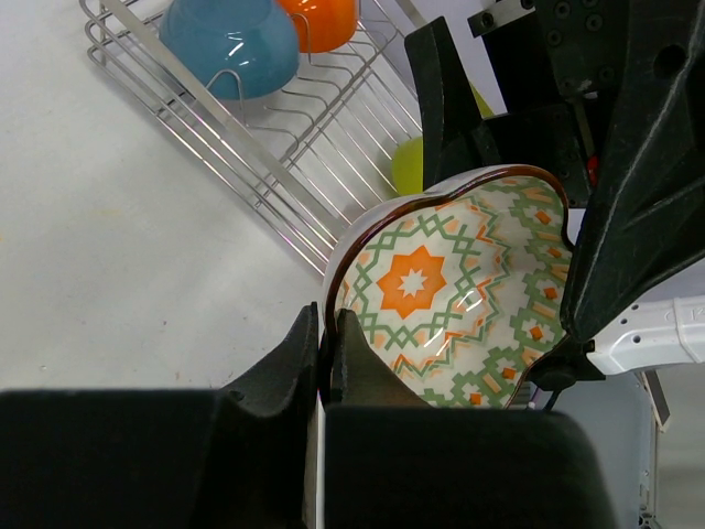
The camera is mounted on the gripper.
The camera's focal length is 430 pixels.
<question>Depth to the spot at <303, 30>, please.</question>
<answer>Approximately 0.402 meters.</answer>
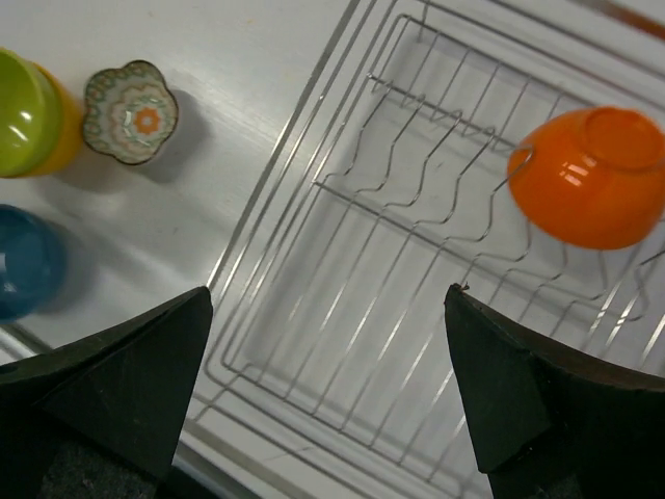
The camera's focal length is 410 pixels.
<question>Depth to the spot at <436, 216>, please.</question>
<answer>Approximately 0.381 meters.</answer>
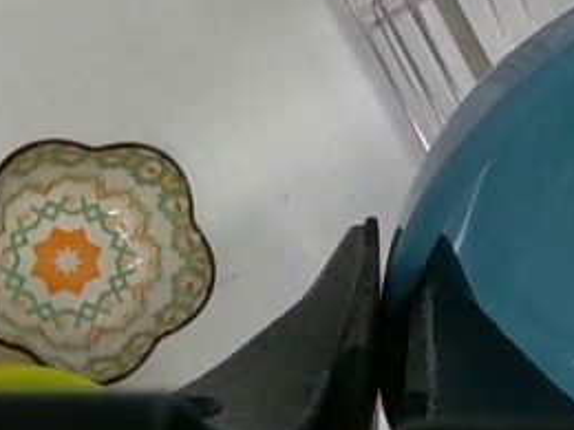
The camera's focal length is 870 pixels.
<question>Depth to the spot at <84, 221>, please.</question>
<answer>Approximately 0.393 meters.</answer>
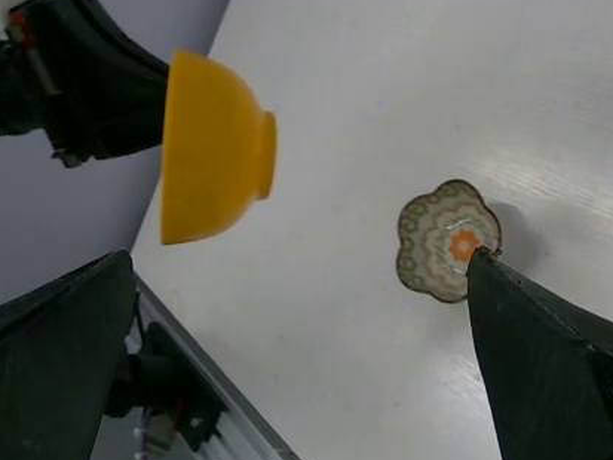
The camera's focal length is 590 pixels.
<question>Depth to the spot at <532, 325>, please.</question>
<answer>Approximately 0.103 meters.</answer>
